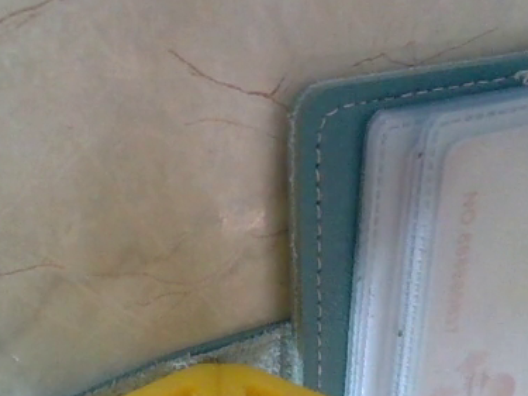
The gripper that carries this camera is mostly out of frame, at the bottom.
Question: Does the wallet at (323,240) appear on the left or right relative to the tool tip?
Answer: The answer is right.

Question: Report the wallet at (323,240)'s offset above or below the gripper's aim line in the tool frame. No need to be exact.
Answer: Go 3 cm up.

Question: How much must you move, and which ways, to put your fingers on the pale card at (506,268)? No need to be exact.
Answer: 5 cm to the right, 2 cm up and 1 cm forward to reach the pale card at (506,268).

